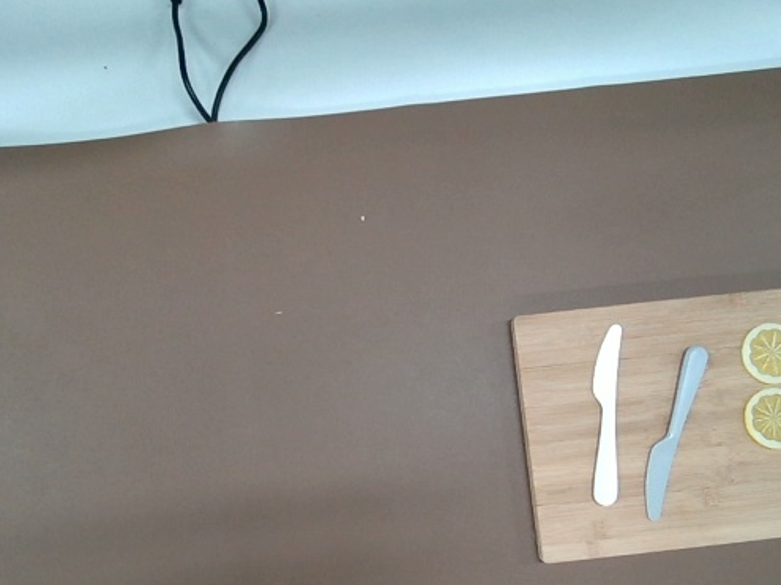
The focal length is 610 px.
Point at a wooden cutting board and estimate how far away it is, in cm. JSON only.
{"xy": [734, 489], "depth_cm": 57.8}
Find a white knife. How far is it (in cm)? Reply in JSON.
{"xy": [605, 377], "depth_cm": 58.4}
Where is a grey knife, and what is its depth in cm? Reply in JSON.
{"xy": [696, 358], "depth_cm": 58.2}
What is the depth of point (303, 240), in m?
0.616
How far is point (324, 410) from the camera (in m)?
0.601
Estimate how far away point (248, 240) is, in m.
0.616
